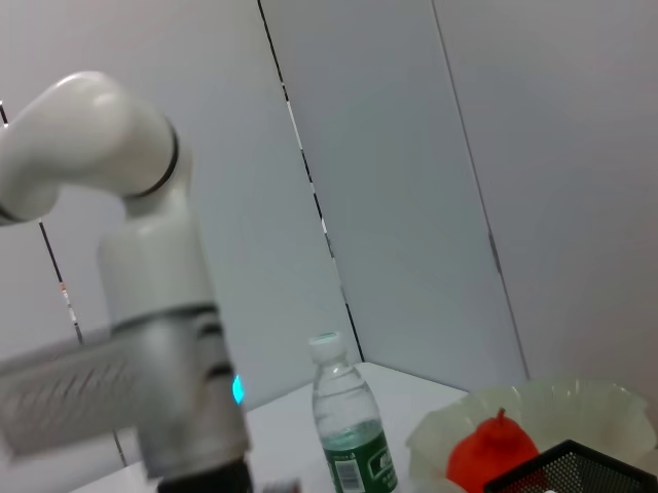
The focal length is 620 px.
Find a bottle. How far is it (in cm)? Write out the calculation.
Pixel: (345, 411)
Endpoints: (315, 424), (377, 408)
Size in pixels = √((377 − 315)² + (424 − 408)²) = 64 px
Real size ≈ 5.9 cm
Depth = focal length × real size / size in pixels = 620 × 5.9 / 64 = 57.2 cm
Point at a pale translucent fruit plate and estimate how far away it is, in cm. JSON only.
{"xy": [599, 415], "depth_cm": 59.0}
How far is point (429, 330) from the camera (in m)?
0.856
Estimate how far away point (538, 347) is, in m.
0.671
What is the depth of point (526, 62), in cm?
56.7
